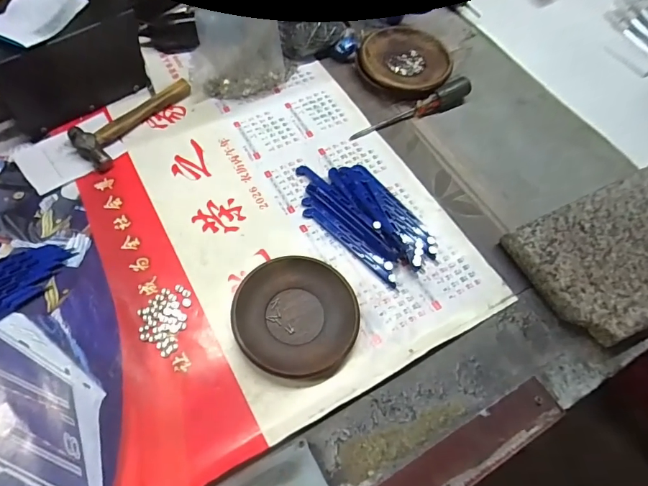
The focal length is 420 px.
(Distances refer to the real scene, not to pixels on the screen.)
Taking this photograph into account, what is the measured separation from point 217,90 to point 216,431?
1.304ft

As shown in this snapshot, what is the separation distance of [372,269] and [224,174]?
0.20m

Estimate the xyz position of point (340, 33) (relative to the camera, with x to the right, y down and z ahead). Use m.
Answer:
(0.020, -0.282, 0.567)

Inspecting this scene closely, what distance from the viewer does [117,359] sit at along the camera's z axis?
0.36 meters

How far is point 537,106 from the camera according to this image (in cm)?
59.3

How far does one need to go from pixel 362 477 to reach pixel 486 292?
21.3 centimetres

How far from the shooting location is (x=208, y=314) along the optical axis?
38.8 cm

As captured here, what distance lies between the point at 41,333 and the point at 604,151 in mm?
666

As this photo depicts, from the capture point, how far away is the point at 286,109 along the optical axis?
1.719ft

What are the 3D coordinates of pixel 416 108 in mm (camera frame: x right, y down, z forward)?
(115, -169, 542)

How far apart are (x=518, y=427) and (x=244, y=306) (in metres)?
0.26

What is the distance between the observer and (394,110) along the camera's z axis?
547 mm

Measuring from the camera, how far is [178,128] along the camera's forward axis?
491 mm

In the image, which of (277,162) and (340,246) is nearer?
(340,246)

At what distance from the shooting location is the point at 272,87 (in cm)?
53.7

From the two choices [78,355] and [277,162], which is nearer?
[78,355]

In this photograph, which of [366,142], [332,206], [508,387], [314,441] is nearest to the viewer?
[314,441]

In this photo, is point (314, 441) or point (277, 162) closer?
point (314, 441)

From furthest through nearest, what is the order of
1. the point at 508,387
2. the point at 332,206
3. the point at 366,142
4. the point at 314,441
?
the point at 366,142 → the point at 332,206 → the point at 508,387 → the point at 314,441

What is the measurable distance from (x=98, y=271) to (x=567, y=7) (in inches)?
31.57

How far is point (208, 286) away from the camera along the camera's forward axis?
0.40 m

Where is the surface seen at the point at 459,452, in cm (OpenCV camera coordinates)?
(11.2, 17.5, 36.2)

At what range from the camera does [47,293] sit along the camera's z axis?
37.7cm
